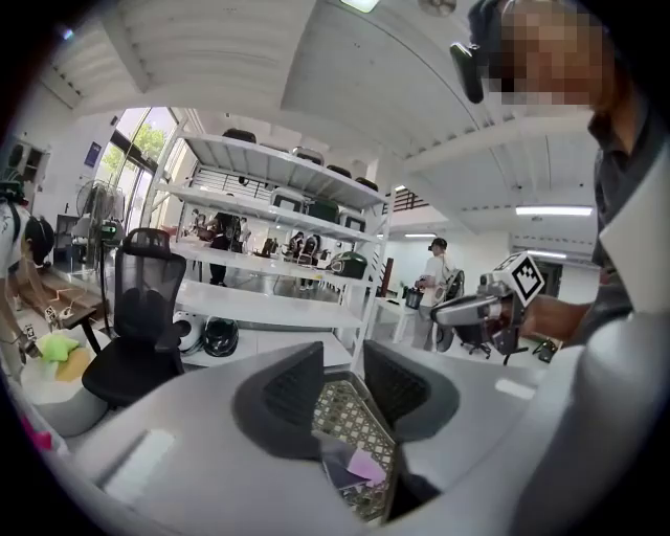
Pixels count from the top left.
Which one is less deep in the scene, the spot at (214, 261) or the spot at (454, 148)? the spot at (214, 261)
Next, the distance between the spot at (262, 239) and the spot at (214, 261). 18.7 ft
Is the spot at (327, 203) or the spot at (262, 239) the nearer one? the spot at (327, 203)
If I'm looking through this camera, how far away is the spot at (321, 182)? 4.5 ft
